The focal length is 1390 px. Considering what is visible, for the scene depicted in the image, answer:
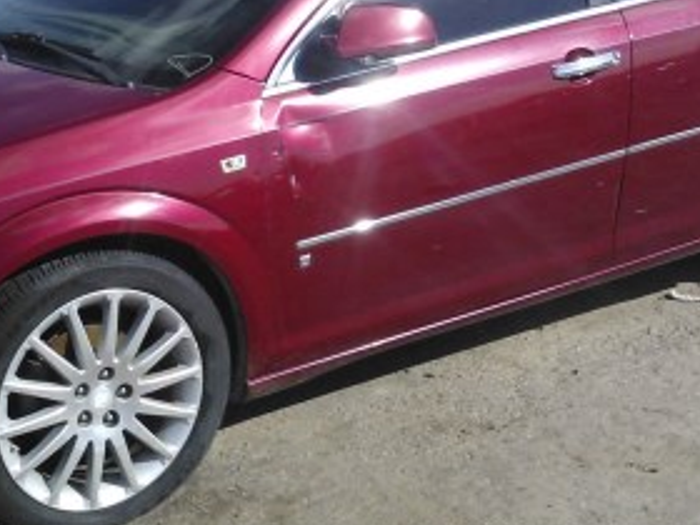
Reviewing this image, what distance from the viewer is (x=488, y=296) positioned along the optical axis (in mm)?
4152

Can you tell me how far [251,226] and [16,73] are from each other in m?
0.78

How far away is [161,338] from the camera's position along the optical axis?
3445 millimetres

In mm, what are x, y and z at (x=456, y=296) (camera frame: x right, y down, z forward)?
(302, 97, 4059)

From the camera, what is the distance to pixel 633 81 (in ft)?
14.0

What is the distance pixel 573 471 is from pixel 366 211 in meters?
0.91

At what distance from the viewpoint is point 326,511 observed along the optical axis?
142 inches

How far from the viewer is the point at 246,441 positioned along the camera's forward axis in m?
3.99

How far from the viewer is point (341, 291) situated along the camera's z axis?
3769 mm

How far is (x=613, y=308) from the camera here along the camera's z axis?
16.5 ft

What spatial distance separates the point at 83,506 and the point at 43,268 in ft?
2.07

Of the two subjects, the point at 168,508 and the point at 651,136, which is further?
the point at 651,136

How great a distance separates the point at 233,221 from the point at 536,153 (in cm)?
103

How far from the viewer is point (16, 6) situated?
4.24 meters

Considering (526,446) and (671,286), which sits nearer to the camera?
(526,446)

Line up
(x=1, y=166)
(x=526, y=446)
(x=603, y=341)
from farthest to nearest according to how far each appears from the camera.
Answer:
(x=603, y=341) > (x=526, y=446) > (x=1, y=166)

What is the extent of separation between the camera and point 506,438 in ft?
13.2

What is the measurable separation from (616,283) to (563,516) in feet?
6.02

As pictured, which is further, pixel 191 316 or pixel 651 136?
pixel 651 136

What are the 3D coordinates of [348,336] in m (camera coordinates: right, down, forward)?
(-0.01, 0.20, 3.85)

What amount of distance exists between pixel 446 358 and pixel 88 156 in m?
1.68

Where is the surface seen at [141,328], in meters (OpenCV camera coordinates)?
(-0.51, 0.16, 3.38)

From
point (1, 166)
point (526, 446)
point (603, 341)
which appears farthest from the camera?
point (603, 341)
